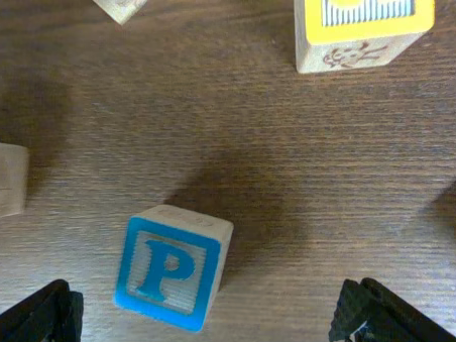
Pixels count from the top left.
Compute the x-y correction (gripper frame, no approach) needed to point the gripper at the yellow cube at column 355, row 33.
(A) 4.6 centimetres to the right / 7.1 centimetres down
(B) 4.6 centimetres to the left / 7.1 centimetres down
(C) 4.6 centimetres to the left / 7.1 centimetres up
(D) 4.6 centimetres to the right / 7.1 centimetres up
D

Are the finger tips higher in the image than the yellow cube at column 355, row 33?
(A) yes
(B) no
B

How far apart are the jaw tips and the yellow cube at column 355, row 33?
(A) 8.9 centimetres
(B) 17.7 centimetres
A

